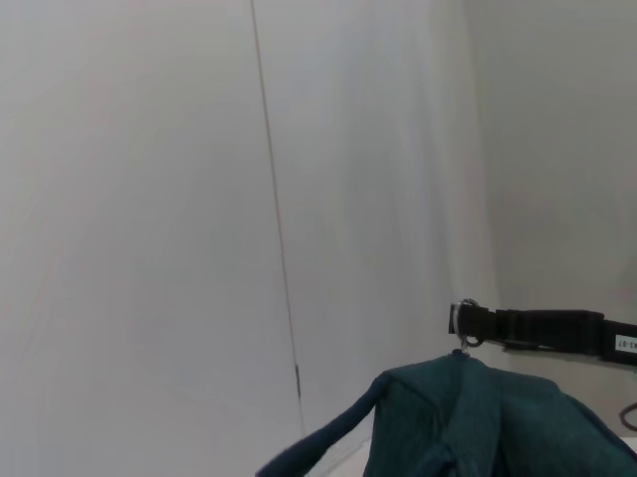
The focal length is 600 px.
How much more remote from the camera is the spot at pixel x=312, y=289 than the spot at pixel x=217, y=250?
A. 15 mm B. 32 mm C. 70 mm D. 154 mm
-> D
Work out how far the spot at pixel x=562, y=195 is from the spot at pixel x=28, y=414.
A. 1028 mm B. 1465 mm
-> B
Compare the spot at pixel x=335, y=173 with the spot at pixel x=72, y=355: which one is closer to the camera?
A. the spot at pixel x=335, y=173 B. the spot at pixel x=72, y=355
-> B
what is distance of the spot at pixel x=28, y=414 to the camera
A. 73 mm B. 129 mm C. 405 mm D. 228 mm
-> C
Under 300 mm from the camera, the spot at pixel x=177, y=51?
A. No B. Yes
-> A
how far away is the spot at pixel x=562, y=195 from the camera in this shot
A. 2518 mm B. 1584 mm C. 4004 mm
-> B
